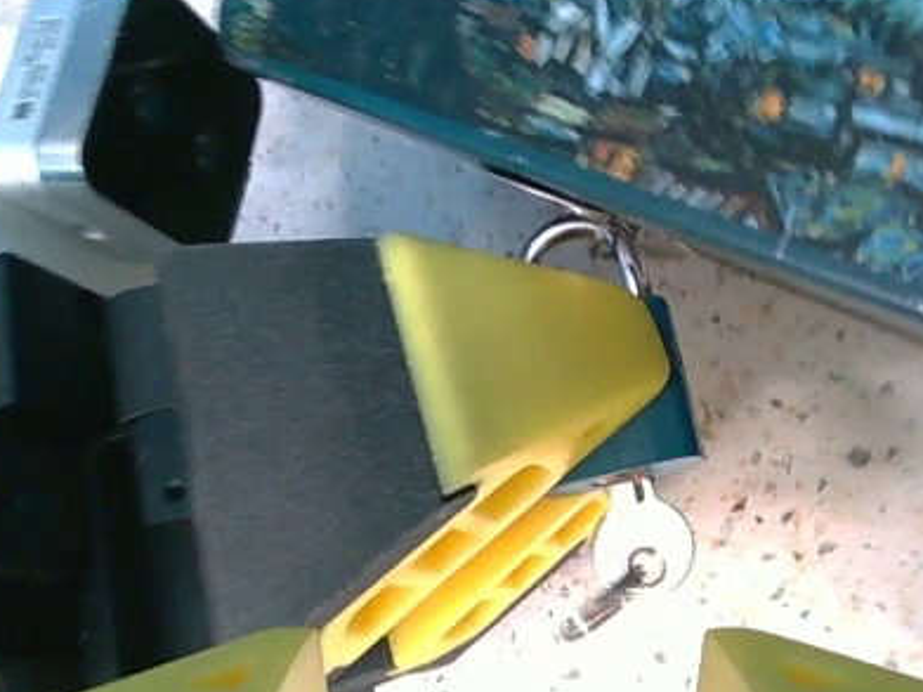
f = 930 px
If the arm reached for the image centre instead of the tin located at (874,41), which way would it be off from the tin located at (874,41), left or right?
left
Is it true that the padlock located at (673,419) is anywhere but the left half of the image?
yes
